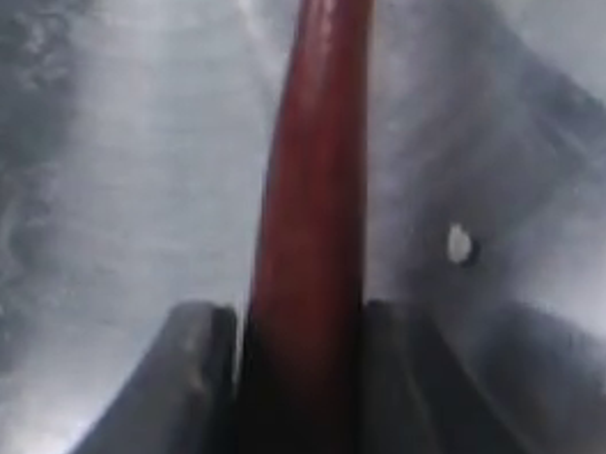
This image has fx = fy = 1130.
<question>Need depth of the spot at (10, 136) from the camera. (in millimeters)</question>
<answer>approx. 154 millimeters</answer>
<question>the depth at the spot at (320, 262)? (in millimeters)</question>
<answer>approx. 112 millimeters</answer>
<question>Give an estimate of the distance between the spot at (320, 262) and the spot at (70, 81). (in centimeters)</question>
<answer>approx. 5.6 centimeters</answer>
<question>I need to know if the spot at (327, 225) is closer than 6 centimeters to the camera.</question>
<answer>no</answer>
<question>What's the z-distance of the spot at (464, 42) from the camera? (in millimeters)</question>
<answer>approx. 136 millimeters</answer>
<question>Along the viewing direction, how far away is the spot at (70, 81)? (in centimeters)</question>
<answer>approx. 15.0 centimeters</answer>
